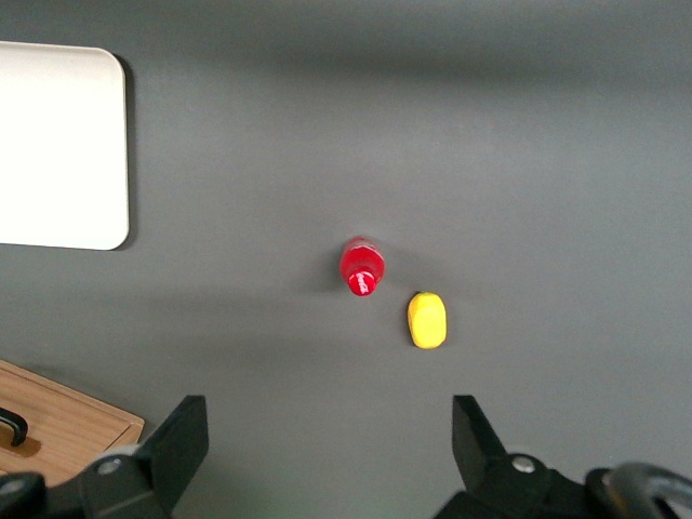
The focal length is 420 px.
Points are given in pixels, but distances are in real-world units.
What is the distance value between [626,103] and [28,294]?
87.9 centimetres

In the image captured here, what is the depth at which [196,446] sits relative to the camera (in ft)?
0.44

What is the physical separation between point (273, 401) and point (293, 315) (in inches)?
5.54

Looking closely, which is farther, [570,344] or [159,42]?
[570,344]

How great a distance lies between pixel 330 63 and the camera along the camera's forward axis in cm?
54.4

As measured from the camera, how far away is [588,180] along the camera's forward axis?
56.7cm

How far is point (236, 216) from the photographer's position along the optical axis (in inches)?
22.85

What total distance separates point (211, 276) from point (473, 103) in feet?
1.42

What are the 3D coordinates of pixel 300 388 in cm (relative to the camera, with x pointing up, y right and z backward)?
(-19.3, -7.7, -62.4)

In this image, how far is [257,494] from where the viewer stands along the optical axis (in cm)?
65.7

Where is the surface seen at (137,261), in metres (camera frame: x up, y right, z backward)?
(-0.002, -0.305, -0.593)

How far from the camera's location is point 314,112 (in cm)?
55.5

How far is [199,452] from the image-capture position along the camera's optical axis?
0.438 ft

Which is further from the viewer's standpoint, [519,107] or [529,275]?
[529,275]

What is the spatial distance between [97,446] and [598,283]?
2.391 ft

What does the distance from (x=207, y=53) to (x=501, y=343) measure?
57.1 cm

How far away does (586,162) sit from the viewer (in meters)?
0.56

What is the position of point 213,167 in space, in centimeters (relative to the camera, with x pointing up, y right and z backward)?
(12.7, -18.8, -56.9)

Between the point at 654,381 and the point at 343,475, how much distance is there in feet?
1.62

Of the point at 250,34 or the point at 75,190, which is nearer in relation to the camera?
the point at 250,34

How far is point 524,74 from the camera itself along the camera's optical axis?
1.784 ft
